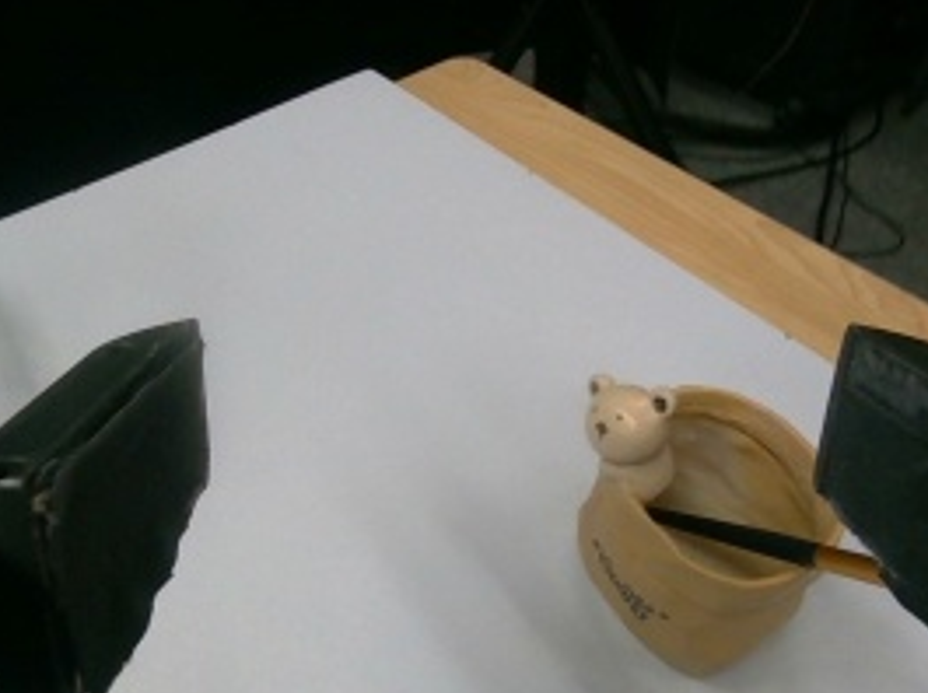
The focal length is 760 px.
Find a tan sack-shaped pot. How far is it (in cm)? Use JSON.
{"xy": [702, 456], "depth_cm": 29.8}
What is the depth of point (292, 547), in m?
0.33
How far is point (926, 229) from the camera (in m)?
1.39
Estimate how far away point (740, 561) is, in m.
0.26
